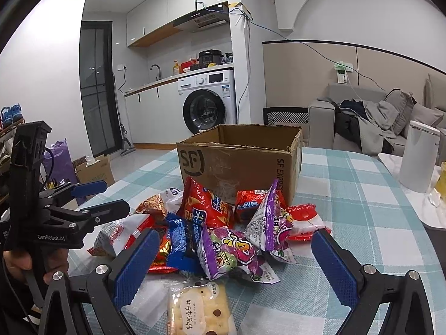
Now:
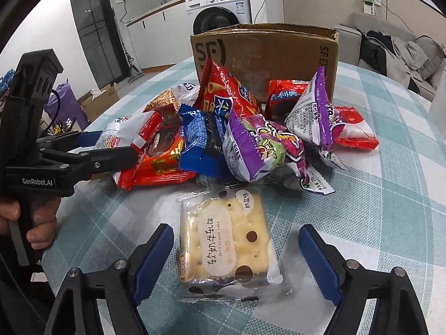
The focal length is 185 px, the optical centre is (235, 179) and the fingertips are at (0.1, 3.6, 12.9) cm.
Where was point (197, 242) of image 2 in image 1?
[179, 315]
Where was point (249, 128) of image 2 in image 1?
[215, 240]
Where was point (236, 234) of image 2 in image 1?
[206, 311]
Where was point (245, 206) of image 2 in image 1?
[213, 293]
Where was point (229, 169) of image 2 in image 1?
[202, 268]
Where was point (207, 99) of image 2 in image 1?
[187, 209]
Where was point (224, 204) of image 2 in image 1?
[199, 291]
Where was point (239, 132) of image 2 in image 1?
[207, 244]
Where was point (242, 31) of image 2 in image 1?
[217, 146]
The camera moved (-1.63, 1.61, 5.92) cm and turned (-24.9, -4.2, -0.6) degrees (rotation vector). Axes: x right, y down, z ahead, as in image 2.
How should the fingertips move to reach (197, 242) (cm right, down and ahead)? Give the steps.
Same point in image 1: (179, 315)
Lens distortion: too large to triangulate
Depth by eye ≈ 11.1 cm
Right of the camera ≈ -2.4 cm
Down from the camera ≈ 4.0 cm
Offset = (right, down, depth) − fingertips = (-2.4, 4.0, 11.1) − (0.1, 3.6, 12.9) = (-2.5, 0.4, -1.8) cm
Between the fingers? maybe
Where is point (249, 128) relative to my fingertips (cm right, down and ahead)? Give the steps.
Same point in image 1: (215, 240)
Lens distortion: too large to triangulate
Depth by eye ≈ 12.5 cm
Right of the camera ≈ 1.0 cm
Down from the camera ≈ -3.6 cm
Offset = (right, down, depth) − fingertips = (1.0, -3.6, 12.5) − (0.1, 3.6, 12.9) = (0.9, -7.2, -0.4) cm
Between the fingers? no
